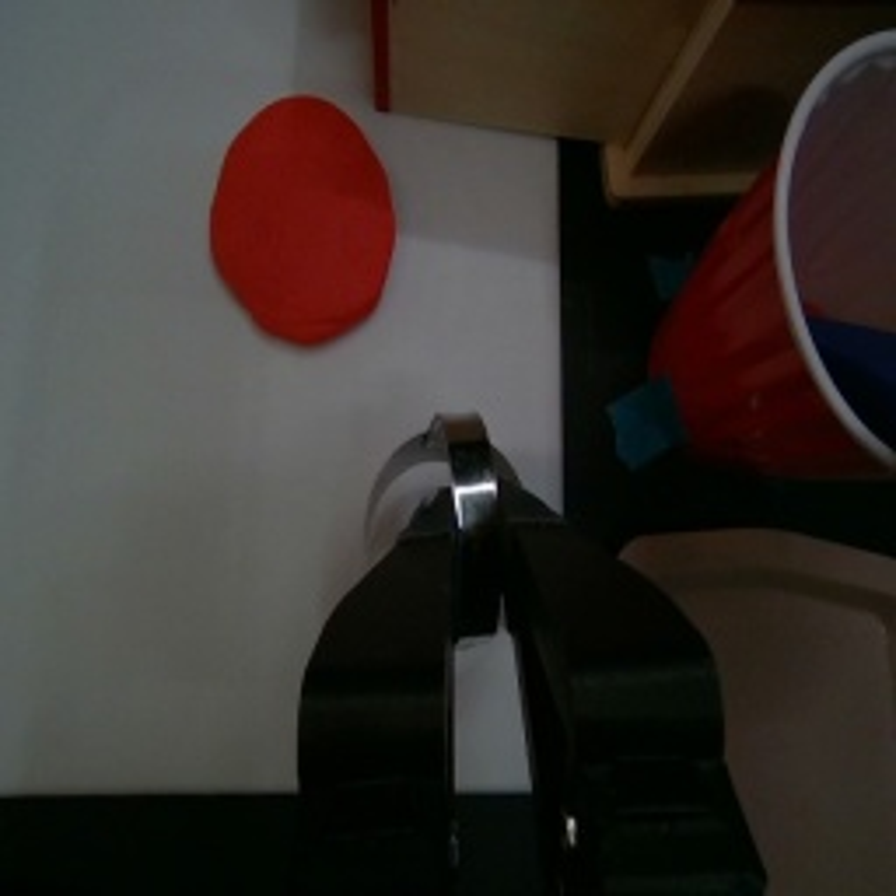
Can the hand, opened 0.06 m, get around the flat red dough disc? No.
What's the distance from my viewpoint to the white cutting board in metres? Along the camera's viewing axis, the white cutting board is 0.219 m out.
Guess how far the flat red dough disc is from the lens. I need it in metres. The flat red dough disc has a depth from the camera of 0.228 m.
